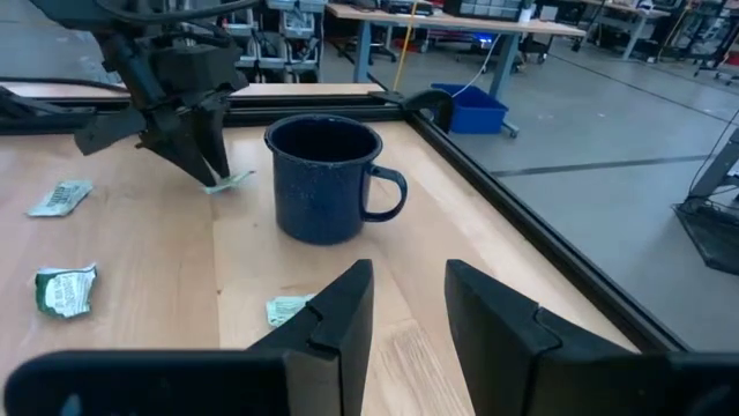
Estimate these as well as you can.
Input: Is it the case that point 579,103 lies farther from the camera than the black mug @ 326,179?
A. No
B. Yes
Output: B.
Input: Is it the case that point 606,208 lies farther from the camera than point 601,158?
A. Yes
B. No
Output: B.
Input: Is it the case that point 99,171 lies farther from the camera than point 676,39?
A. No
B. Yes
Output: A.
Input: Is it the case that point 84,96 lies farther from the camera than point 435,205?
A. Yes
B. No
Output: A.
